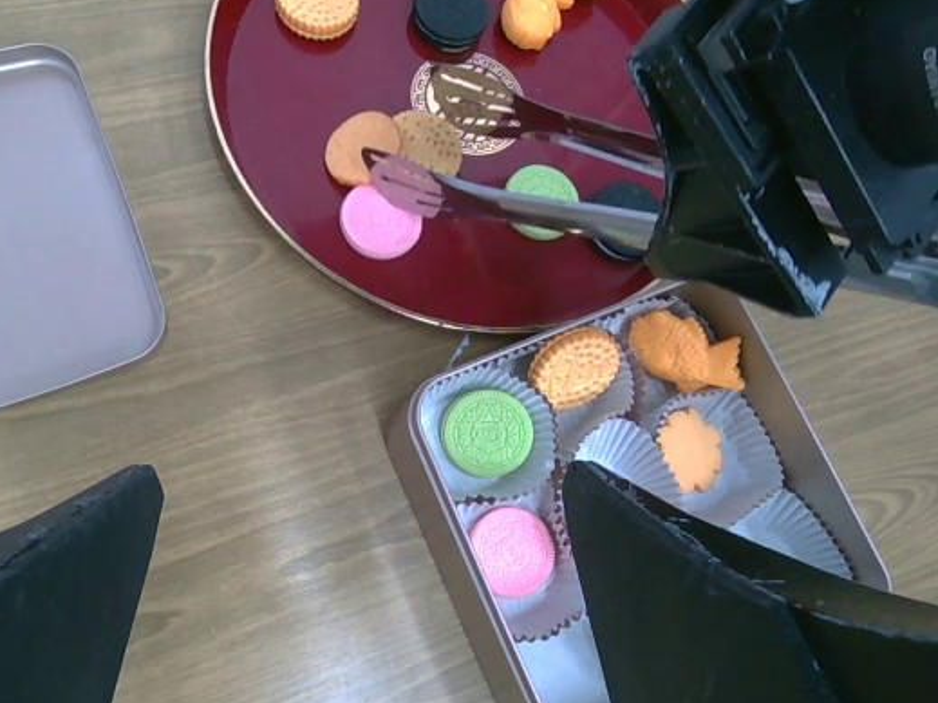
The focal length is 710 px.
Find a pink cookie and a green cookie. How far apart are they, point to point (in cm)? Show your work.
Pink cookie: pixel (380, 230), depth ≈ 37.6 cm
Green cookie: pixel (488, 429), depth ≈ 35.0 cm
Offset in the image plane ≈ 11.7 cm
Depth offset = 37.6 − 35.0 = 2.6 cm
Total distance = √(offset in the image plane² + depth offset²) = √(11.7² + 2.6²) = 12.0 cm
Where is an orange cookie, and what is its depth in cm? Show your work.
Position in the image: (318, 2)
Opposite edges: (275, 1), (358, 1)
Span in the image = 358 − 275 = 83 px
Real span ≈ 4.7 cm
Depth = focal length × real span / span in the image = 710 × 4.7 / 83 = 40.2 cm
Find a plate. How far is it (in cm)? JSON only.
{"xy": [282, 89], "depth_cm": 39.1}
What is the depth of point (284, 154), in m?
0.382
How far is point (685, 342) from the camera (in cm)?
36.4
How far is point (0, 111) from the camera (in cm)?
36.4
